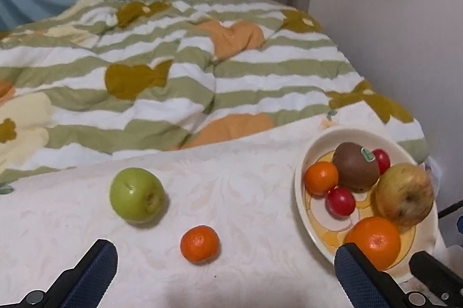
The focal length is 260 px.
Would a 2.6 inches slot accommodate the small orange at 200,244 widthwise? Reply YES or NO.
YES
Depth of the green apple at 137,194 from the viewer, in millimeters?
219 millimeters
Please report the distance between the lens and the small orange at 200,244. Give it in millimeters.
213 millimeters
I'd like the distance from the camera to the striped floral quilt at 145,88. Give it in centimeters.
57.6 centimeters
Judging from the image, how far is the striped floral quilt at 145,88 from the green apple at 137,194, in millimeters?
433 millimeters
